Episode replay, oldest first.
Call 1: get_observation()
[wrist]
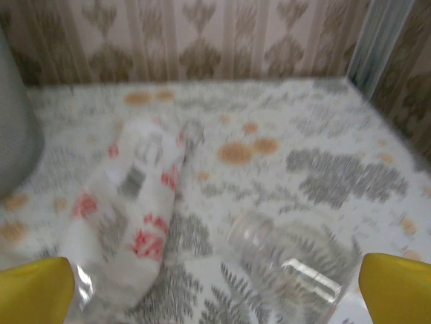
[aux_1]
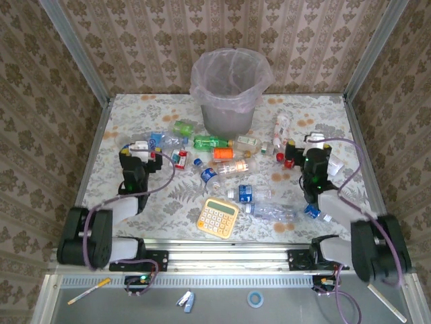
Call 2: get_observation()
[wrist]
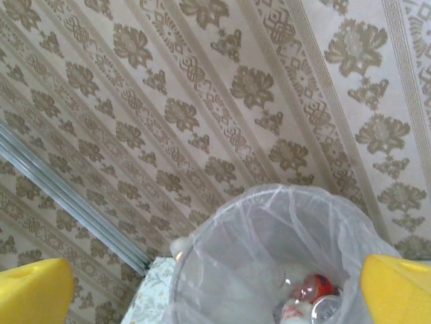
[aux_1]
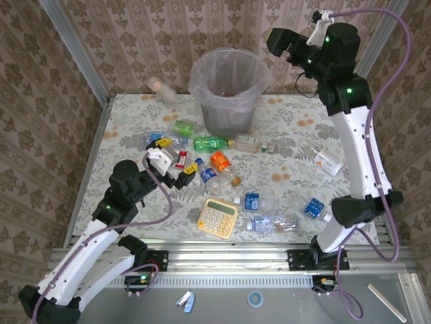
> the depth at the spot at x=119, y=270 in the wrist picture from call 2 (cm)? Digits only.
92.0
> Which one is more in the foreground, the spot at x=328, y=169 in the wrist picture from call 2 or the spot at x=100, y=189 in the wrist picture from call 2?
spot at x=328, y=169 in the wrist picture from call 2
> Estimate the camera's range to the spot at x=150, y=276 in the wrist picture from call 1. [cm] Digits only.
21.2
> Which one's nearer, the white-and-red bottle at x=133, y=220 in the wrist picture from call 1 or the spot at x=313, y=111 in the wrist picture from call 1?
white-and-red bottle at x=133, y=220 in the wrist picture from call 1
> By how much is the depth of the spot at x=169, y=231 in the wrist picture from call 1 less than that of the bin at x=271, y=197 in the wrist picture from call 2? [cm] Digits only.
19.3
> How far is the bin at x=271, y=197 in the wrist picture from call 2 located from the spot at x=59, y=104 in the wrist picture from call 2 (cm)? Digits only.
45.7
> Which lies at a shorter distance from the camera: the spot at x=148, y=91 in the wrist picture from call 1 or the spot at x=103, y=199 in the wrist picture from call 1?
spot at x=103, y=199 in the wrist picture from call 1
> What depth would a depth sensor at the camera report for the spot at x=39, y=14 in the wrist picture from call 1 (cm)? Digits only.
39.5
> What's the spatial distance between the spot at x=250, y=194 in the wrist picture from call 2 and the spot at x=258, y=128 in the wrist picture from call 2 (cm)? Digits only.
10.8
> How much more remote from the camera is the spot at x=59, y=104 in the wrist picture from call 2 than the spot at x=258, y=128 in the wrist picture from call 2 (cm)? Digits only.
11.3
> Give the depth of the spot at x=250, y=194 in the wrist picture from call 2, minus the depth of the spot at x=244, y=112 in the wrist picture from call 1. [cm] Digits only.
7.5
